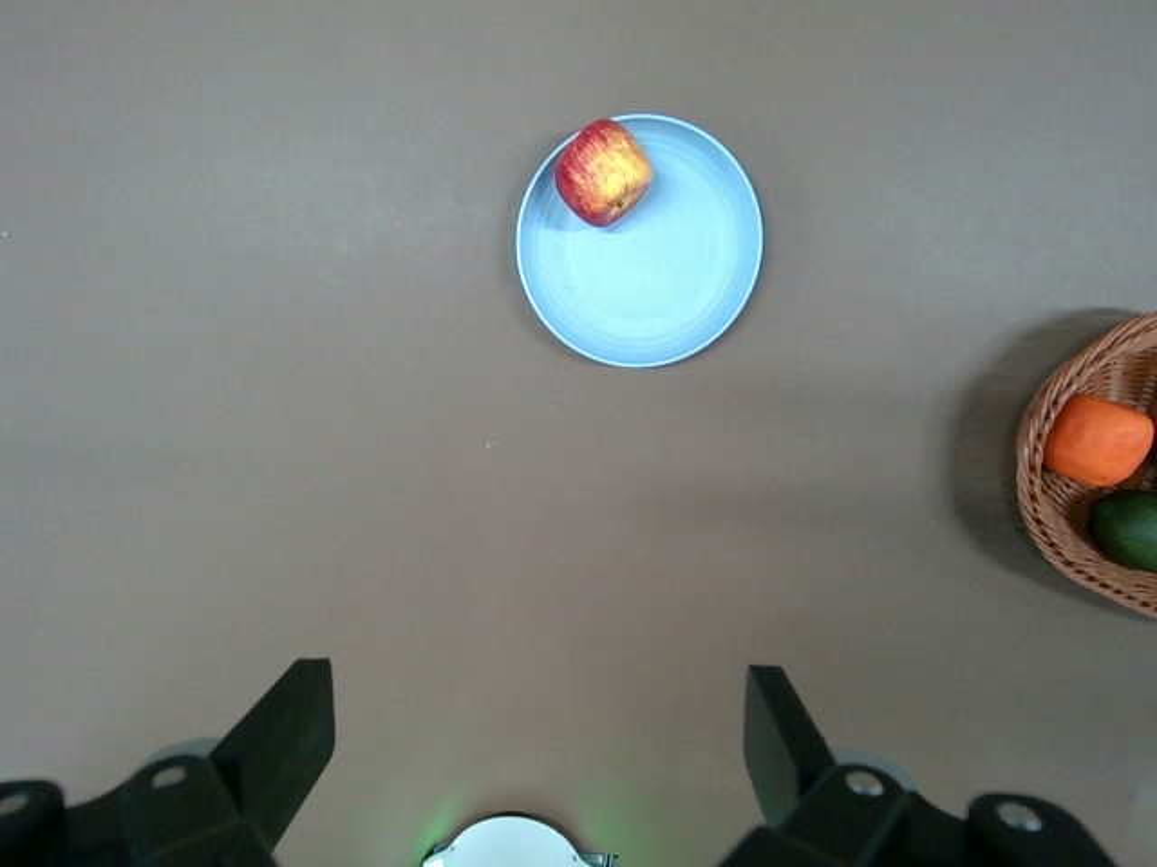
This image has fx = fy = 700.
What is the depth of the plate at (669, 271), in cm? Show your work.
Real size ~ 20.1 cm
Opposite edges: (526, 295), (752, 191)
Apparent size = sqrt((752 - 526)**2 + (295 - 191)**2) = 249 px
Distance from the camera = focal length * real size / apparent size = 700 * 20.1 / 249 = 56.5 cm
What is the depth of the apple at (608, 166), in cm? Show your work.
Real size ~ 6.8 cm
Opposite edges: (569, 207), (635, 140)
Apparent size = sqrt((635 - 569)**2 + (207 - 140)**2) = 94 px
Distance from the camera = focal length * real size / apparent size = 700 * 6.8 / 94 = 50.6 cm
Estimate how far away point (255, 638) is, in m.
0.683
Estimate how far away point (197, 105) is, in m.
0.576
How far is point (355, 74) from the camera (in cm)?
56.7
